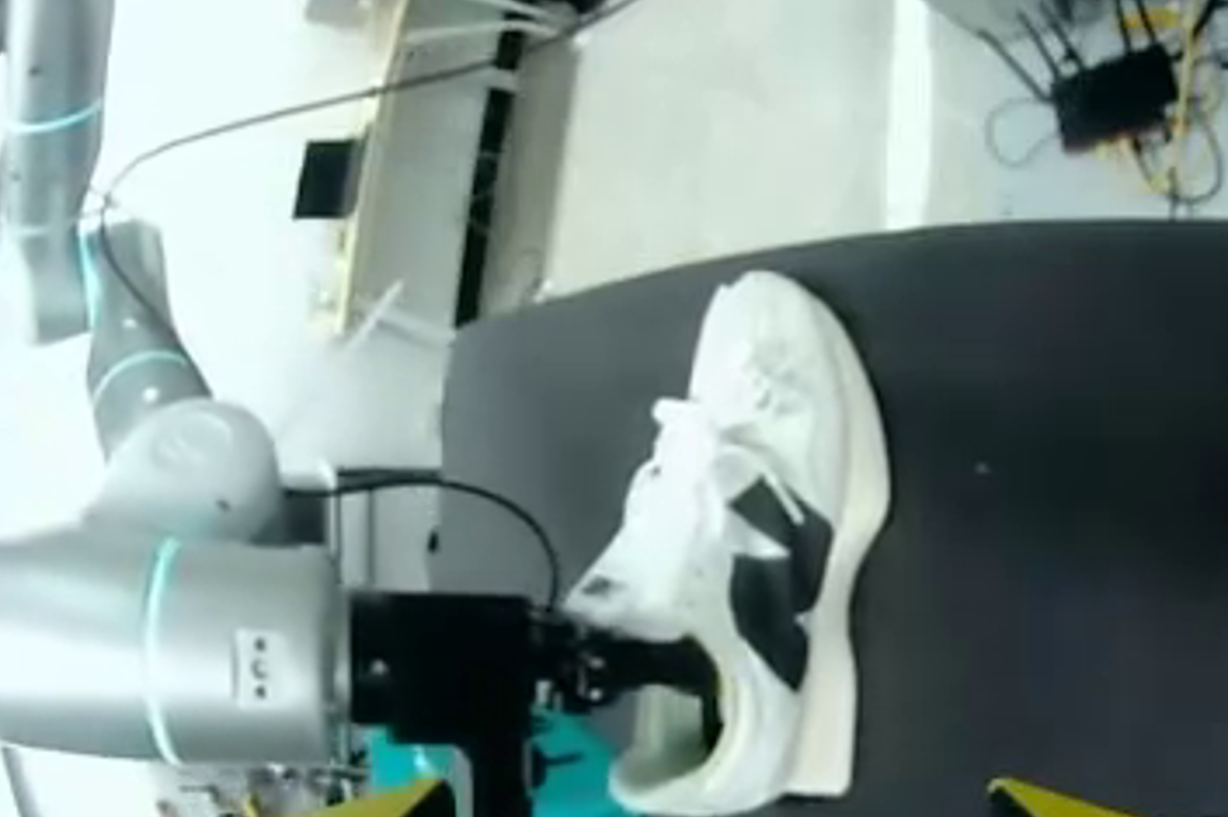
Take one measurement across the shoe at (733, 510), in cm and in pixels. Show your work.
True size: about 28.0 cm
Opposite edges: (690, 815), (767, 271)
Size in the image = sqrt((767 - 690)^2 + (815 - 271)^2) = 549 px
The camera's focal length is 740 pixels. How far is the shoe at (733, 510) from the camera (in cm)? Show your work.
Depth = focal length * true size / size in the image = 740 * 28.0 / 549 = 37.7 cm
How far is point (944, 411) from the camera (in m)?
0.334
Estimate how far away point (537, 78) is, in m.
2.819
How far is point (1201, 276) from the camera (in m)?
0.228
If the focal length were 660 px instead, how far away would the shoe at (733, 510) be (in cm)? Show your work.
Depth = focal length * true size / size in the image = 660 * 28.0 / 549 = 33.7 cm
